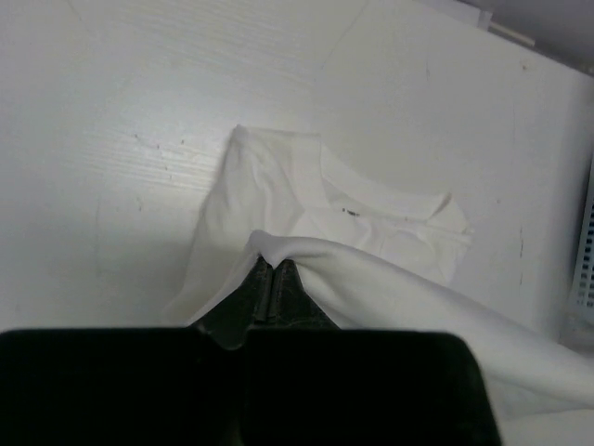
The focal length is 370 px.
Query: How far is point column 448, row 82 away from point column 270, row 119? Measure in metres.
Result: approx 0.202 metres
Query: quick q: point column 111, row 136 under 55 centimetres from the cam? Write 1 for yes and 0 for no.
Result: 1
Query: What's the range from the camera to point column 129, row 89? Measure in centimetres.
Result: It's roughly 29.7 centimetres from the lens.
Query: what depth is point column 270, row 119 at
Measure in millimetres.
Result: Maybe 331 millimetres.
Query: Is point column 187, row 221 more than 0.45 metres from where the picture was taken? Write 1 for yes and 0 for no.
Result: 0
